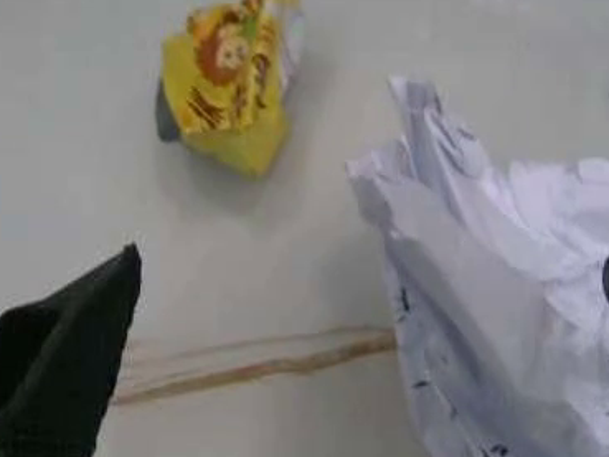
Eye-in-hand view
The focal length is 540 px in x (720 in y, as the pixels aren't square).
- the depth at the spot at (40, 33)?
- 34.5 centimeters
- Next, the distance between the yellow snack wrapper @ (235, 63) and the spot at (312, 357).
- 11.1 centimeters
- From where the camera stands, is the yellow snack wrapper @ (235, 63) or the spot at (357, 413) closer?
- the spot at (357, 413)
- Which object, the spot at (200, 66) or the spot at (167, 15), has more distance to the camera?
- the spot at (167, 15)
- How far from the spot at (118, 428) is the spot at (200, 66)?
- 12.1 centimeters
- Work out how far the spot at (312, 357) is from the camera's viewpoint.
- 19.0 centimeters
